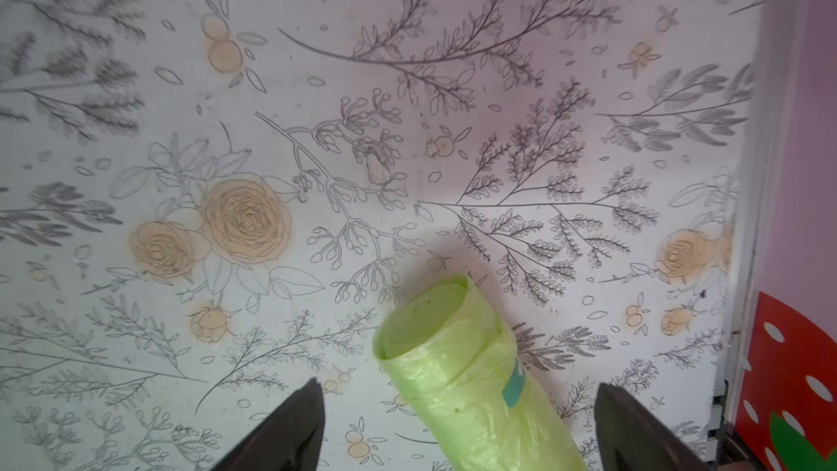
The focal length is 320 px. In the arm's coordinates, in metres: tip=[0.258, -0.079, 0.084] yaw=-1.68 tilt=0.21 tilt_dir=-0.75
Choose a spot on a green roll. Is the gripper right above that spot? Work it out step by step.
Green roll: pixel (444, 346)
Going straight down, the gripper lands at: (443, 309)
Offset right in the picture ≈ 0.000 m
Offset up in the picture ≈ -0.011 m
Picture right, in the arm's axes = (cos(yaw), sin(yaw)) = (cos(-1.68), sin(-1.68)) = (-0.109, -0.994)
Picture up, in the arm's axes = (-sin(yaw), cos(yaw)) = (0.994, -0.109)
Move = offset right × picture right + offset up × picture up = 0.000 × (-0.109, -0.994) + (-0.011) × (0.994, -0.109) = (-0.011, 0.001) m
New position = tip + move = (0.258, -0.079) + (-0.011, 0.001) = (0.247, -0.078) m
Length of the move = √((-0.011)² + 0.001²) = 0.011 m
Lined up (within 0.02 m)? 0.011 < 0.02, so yes
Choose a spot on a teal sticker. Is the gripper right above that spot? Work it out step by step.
Teal sticker: pixel (511, 392)
Going straight down, the gripper lands at: (443, 309)
Offset right in the picture ≈ 0.034 m
Offset up in the picture ≈ -0.045 m
Picture right, in the arm's axes = (cos(yaw), sin(yaw)) = (cos(-1.68), sin(-1.68)) = (-0.109, -0.994)
Picture up, in the arm's axes = (-sin(yaw), cos(yaw)) = (0.994, -0.109)
Move = offset right × picture right + offset up × picture up = 0.034 × (-0.109, -0.994) + (-0.045) × (0.994, -0.109) = (-0.048, -0.029) m
New position = tip + move = (0.258, -0.079) + (-0.048, -0.029) = (0.210, -0.108) m
Length of the move = √((-0.048)² + (-0.029)²) = 0.056 m
Lined up (within 0.02 m)? 0.056 ≥ 0.02, so no
